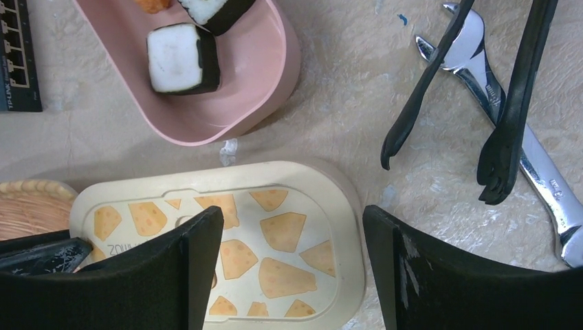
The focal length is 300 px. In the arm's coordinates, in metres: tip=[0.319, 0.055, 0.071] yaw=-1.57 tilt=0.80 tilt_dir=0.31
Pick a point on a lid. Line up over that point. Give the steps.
Lid: at (288, 283)
Going straight down, the gripper lands at: (298, 217)
Error right in the image ≈ -0.006 m
Error up in the image ≈ -0.038 m
Image right, in the arm's axes = (cos(yaw), sin(yaw)) = (cos(-1.57), sin(-1.57)) = (0.001, -1.000)
Image up, in the arm's axes = (-sin(yaw), cos(yaw)) = (1.000, 0.001)
Move = error right × image right + error up × image up = -0.006 × (0.001, -1.000) + (-0.038) × (1.000, 0.001) = (-0.038, 0.006) m
Goal = tip + move = (0.319, 0.055) + (-0.038, 0.006) = (0.281, 0.061) m
Distance to move = √((-0.038)² + 0.006²) = 0.038 m
Lined up before the move (within 0.02 m)? 0.038 ≥ 0.02, so no
